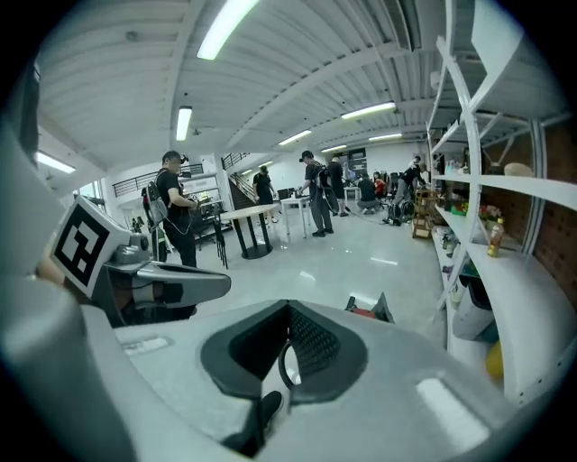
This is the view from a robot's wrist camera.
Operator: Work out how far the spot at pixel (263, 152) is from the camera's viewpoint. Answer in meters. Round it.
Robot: Estimated at 4.65 m.
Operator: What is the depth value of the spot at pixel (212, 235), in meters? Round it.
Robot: 3.69 m from the camera.
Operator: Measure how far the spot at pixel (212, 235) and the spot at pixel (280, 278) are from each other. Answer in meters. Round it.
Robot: The distance is about 3.07 m.
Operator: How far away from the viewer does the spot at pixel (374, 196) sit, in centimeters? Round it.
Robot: I'd say 340 cm.
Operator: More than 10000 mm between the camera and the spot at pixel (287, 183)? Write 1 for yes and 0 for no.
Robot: 0
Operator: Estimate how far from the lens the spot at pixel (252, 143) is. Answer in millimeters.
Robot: 4077 mm from the camera.
